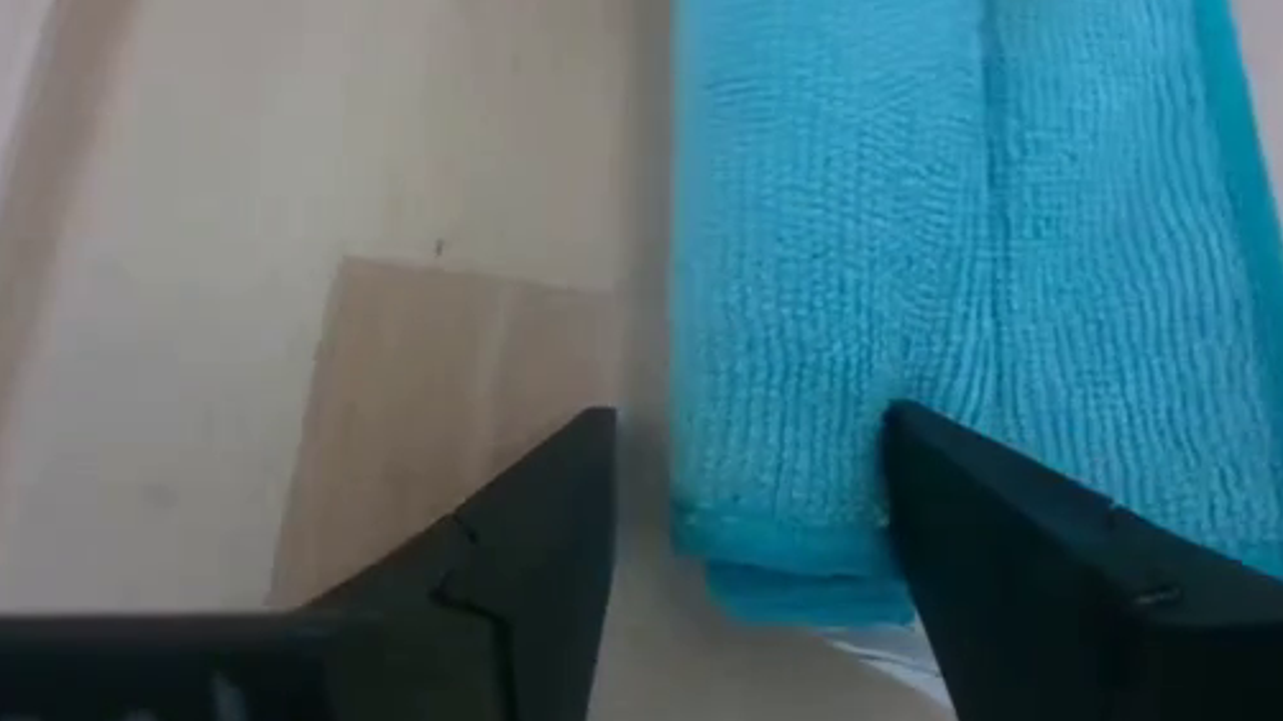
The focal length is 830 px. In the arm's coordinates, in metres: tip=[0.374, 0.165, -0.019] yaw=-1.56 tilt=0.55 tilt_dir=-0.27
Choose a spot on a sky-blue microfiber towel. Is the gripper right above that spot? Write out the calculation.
Sky-blue microfiber towel: pixel (980, 241)
Spot straight below the gripper: (753, 433)
Error right in the image ≈ 0.028 m
Error up in the image ≈ 0.026 m
Image right, in the arm's axes = (cos(yaw), sin(yaw)) = (cos(-1.56), sin(-1.56)) = (0.011, -1.000)
Image up, in the arm's axes = (-sin(yaw), cos(yaw)) = (1.000, 0.011)
Move = error right × image right + error up × image up = 0.028 × (0.011, -1.000) + 0.026 × (1.000, 0.011) = (0.026, -0.028) m
Target = tip + move = (0.374, 0.165) + (0.026, -0.028) = (0.400, 0.137) m
Distance to move = √(0.026² + (-0.028)²) = 0.038 m
Lined up (within 0.02 m)? 0.038 ≥ 0.02, so no
